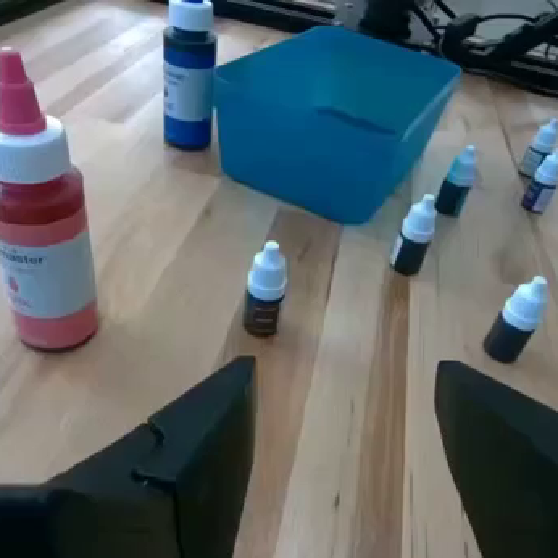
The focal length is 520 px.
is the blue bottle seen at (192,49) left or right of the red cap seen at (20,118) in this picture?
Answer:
right
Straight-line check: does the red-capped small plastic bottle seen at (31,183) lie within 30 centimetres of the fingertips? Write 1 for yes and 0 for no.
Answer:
1
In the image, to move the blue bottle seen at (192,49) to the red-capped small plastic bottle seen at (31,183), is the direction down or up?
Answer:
down
